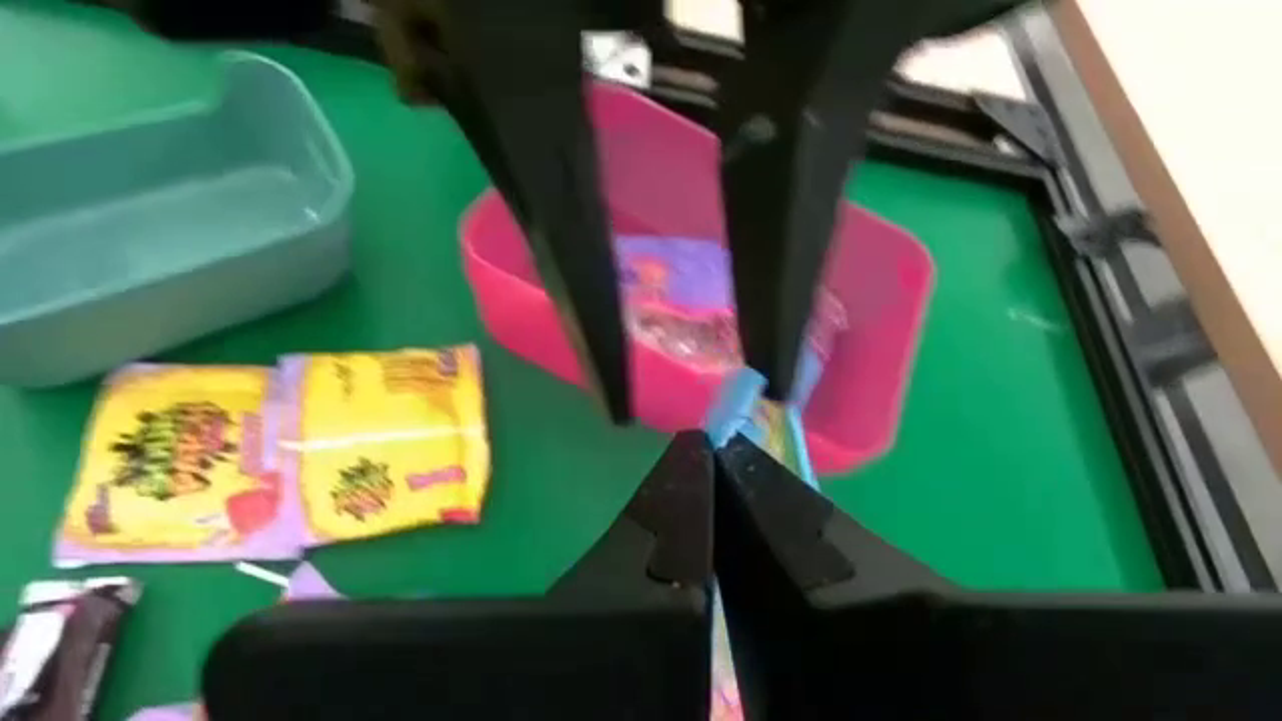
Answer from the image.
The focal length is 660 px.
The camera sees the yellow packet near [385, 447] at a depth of twenty-seven centimetres.
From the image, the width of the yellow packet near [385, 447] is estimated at eight centimetres.
